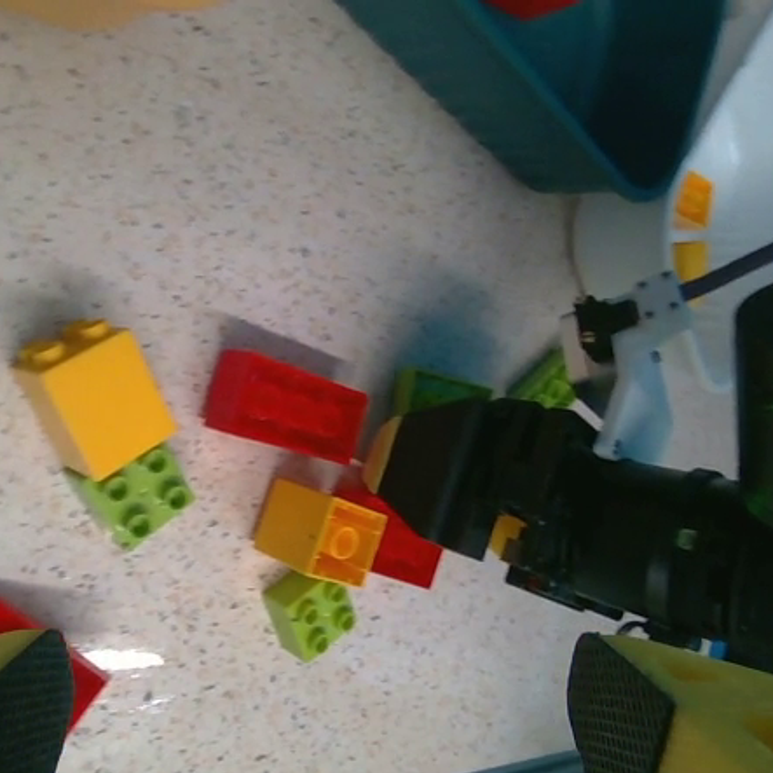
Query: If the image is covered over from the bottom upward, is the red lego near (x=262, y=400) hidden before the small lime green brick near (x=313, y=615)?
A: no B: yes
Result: A
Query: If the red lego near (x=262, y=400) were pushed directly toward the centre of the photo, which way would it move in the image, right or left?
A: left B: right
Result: B
